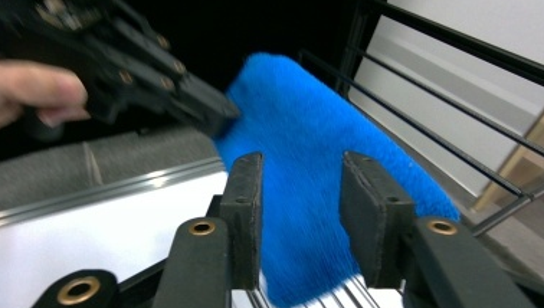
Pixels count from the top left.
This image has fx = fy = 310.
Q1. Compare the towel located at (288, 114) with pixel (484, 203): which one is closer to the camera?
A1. The towel located at (288, 114).

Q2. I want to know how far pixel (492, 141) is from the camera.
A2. Approximately 121 cm.

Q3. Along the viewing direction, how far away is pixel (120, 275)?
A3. Approximately 37 cm.

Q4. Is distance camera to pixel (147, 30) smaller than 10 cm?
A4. No.

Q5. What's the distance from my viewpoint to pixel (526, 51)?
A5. Approximately 104 cm.

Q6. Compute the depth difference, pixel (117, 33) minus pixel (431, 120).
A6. Approximately -123 cm.

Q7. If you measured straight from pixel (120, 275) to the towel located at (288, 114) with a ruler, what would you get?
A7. Approximately 31 cm.

